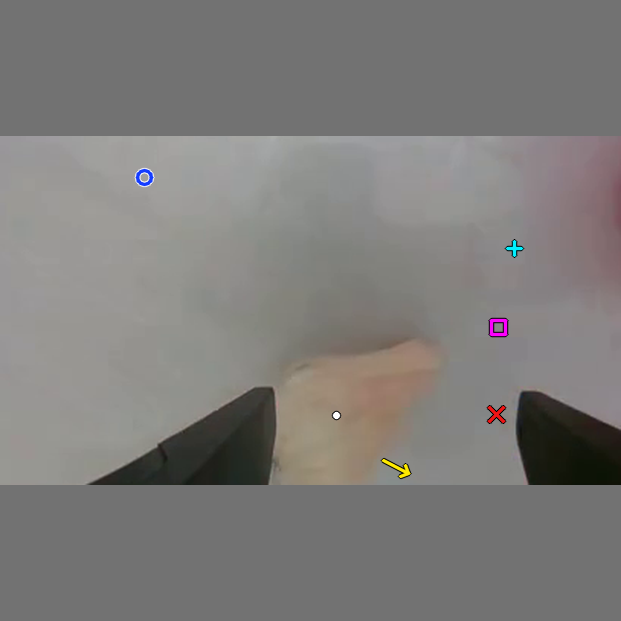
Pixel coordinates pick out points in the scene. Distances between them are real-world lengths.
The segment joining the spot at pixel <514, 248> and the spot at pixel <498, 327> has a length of 2.9 cm.
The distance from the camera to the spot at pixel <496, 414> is 18.4 cm.
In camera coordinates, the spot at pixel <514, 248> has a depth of 16.8 cm.
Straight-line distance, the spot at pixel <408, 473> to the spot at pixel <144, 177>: 14.4 cm.
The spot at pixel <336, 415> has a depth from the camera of 14.8 cm.
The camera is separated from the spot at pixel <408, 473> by 19.1 cm.
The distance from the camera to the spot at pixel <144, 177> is 16.7 cm.
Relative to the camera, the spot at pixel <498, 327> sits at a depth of 17.5 cm.
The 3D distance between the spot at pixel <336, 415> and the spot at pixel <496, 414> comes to 7.3 cm.
